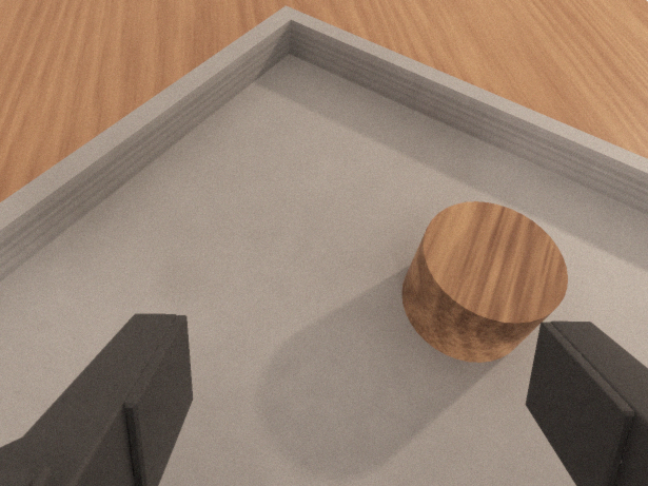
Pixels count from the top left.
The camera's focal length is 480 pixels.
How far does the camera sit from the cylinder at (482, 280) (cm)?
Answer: That's 11.8 cm.
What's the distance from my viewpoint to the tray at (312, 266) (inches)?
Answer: 5.7 in, roughly.
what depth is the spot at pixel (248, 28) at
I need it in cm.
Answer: The spot at pixel (248, 28) sits about 22.3 cm away.
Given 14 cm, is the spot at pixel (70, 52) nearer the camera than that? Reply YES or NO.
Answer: NO.
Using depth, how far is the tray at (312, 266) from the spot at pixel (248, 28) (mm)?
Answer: Around 136 mm.
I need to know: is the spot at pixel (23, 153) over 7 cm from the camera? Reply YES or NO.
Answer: YES.
